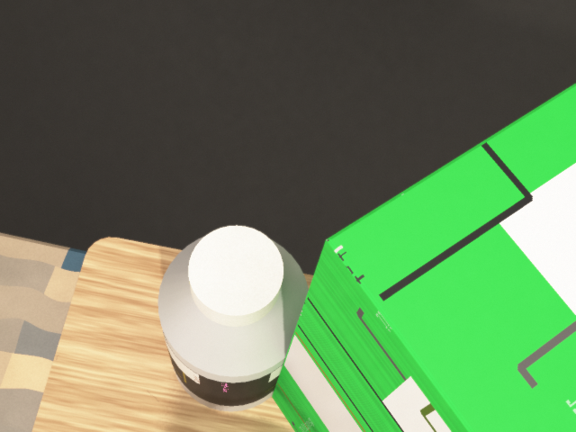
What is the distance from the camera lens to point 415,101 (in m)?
1.19

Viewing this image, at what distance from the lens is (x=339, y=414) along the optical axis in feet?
0.77

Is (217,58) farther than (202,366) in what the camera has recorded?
Yes

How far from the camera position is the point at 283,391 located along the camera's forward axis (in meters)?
0.30

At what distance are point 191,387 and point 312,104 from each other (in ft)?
2.97

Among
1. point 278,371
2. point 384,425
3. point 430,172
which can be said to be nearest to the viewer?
point 384,425

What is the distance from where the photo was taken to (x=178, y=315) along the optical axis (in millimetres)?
255

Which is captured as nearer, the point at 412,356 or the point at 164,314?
the point at 412,356

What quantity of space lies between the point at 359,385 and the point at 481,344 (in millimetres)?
52

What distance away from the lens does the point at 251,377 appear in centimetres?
26.4

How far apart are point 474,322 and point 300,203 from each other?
3.132ft

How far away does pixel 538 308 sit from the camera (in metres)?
0.15

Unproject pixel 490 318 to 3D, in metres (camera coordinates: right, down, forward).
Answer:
(0.041, 0.021, 0.154)

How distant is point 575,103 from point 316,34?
3.563 ft

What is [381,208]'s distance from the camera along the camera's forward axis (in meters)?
0.16

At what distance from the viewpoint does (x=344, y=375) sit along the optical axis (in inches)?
8.04

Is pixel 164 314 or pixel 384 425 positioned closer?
pixel 384 425

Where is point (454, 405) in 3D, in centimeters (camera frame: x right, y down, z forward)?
(3.2, 3.7, 14.6)

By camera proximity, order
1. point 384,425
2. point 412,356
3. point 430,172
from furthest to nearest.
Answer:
point 430,172 > point 384,425 > point 412,356

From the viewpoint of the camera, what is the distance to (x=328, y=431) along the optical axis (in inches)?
10.32

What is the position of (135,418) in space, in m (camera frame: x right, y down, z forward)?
(-0.065, 0.087, 0.324)

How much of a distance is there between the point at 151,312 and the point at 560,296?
222 mm

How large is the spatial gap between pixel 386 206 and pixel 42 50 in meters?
1.12
